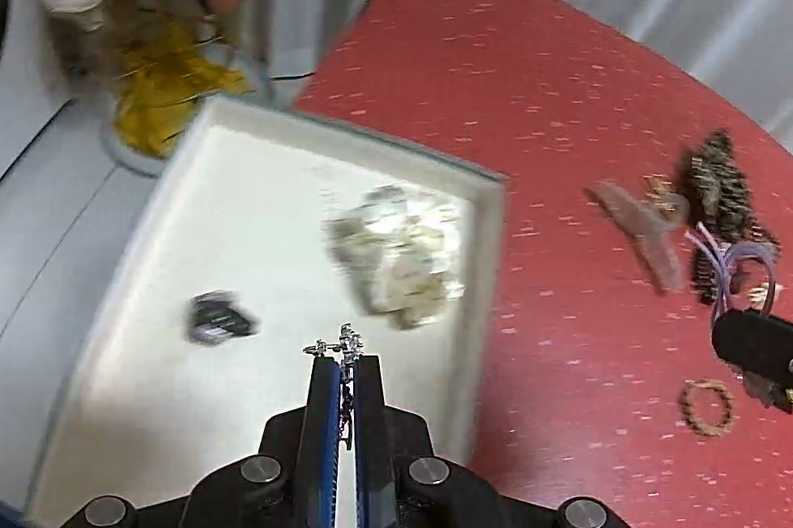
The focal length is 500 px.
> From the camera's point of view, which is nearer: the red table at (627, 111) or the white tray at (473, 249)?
The white tray
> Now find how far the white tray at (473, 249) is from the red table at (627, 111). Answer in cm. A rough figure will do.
Approx. 27 centimeters
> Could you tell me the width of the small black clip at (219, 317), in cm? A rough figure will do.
Approx. 3 centimeters
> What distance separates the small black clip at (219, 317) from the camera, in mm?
Approx. 262 millimeters
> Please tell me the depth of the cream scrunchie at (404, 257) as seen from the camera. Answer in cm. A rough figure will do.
Approx. 27 centimeters
